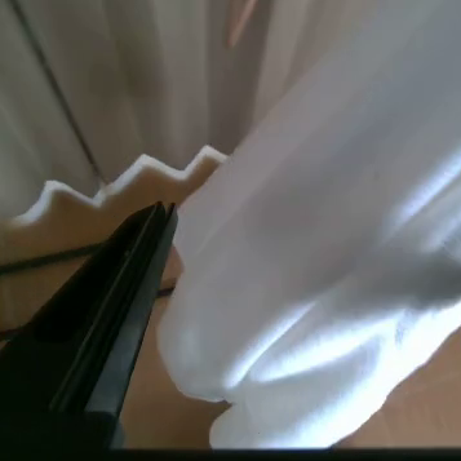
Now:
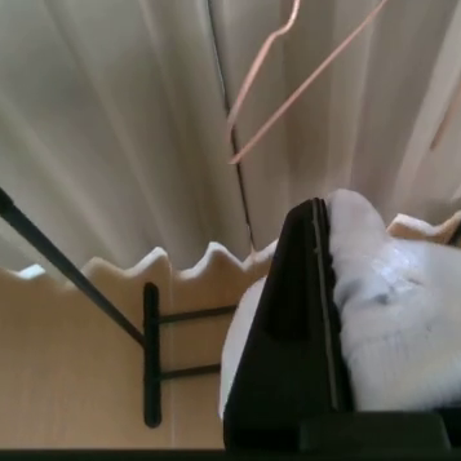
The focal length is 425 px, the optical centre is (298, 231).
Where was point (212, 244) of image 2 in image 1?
[49, 183]
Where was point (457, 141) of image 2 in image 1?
[321, 55]
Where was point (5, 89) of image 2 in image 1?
out of view
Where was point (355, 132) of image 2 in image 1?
[204, 40]
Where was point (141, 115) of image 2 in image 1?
out of view
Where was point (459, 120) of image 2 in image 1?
[320, 30]
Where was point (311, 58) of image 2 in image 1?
out of view
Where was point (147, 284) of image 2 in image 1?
out of view
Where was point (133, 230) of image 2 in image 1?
out of view
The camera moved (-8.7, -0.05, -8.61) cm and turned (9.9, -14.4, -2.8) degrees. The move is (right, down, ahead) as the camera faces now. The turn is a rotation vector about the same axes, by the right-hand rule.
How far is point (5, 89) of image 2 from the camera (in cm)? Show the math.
Same point in image 1: out of view, so can't triangulate
Estimated depth ≈ 75.9 cm
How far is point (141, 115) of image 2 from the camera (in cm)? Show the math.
Same point in image 1: out of view, so can't triangulate
Estimated depth ≈ 84.7 cm
